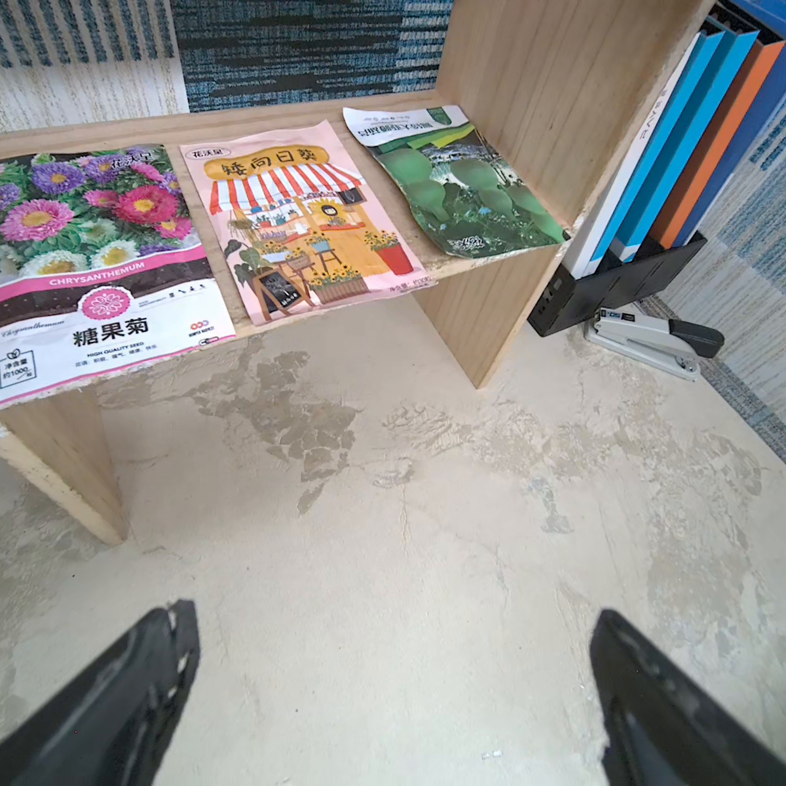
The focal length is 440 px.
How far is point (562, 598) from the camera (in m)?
0.396
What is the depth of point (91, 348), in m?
0.208
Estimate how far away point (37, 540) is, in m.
0.356
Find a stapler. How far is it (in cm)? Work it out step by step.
Location: (663, 342)
Endpoints: (595, 316), (710, 357)
Size in pixels = √((710 - 595)² + (357 - 316)²) = 122 px
Actual size ≈ 14.5 cm
Depth = focal length × actual size / size in pixels = 440 × 14.5 / 122 = 52.3 cm
